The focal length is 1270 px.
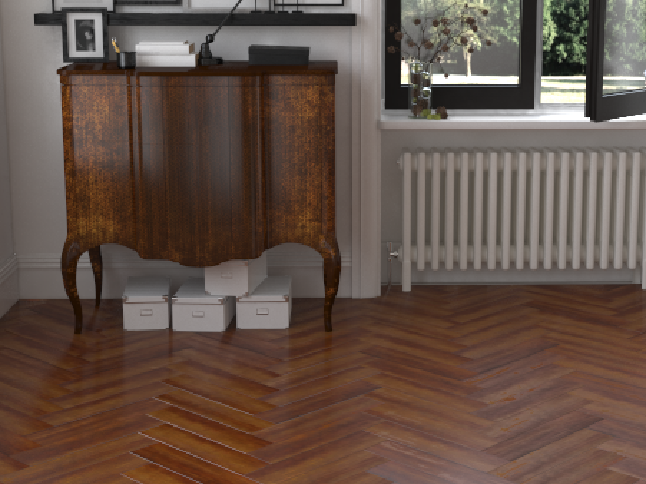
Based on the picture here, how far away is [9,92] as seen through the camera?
626cm

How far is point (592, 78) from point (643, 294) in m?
1.23

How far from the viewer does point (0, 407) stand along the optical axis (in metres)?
4.92

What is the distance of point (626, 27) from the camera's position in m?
6.10

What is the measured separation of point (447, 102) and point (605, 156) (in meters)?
0.85

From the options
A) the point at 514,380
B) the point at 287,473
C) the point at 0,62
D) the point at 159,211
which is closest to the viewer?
the point at 287,473

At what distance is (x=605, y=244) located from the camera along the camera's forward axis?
6514 millimetres

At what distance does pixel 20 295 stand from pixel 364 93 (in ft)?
6.59

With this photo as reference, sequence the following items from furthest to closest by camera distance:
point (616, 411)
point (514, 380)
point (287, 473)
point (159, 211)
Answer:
point (159, 211), point (514, 380), point (616, 411), point (287, 473)

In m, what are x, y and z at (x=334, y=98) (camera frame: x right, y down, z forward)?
(0.05, -0.64, 5.65)

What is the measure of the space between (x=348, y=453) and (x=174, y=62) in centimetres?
219

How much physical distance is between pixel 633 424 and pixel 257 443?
1385 millimetres

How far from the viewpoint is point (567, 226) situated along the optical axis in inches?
263

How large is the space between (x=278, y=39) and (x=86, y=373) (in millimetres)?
1921

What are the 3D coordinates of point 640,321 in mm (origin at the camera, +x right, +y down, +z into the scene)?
(1511, 378, 5980)

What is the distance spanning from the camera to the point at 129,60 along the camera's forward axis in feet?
18.5

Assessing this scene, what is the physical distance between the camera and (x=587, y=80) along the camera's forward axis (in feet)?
19.5

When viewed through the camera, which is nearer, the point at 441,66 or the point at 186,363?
the point at 186,363

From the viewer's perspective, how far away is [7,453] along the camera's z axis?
4464 mm

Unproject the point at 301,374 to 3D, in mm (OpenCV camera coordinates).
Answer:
(-87, 547, 5268)

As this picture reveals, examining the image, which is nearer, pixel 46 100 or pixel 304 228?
pixel 304 228

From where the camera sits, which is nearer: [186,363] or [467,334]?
[186,363]

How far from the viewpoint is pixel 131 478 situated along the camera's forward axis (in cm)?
423
